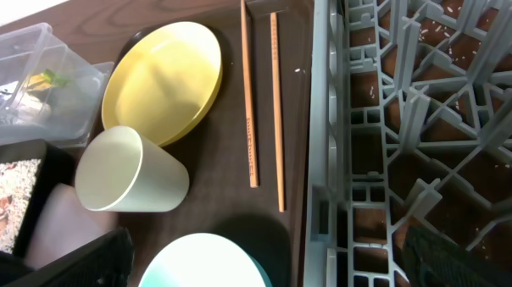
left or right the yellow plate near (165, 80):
left
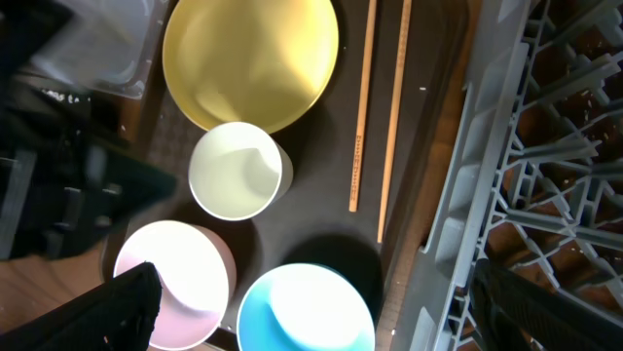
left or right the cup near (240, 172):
left
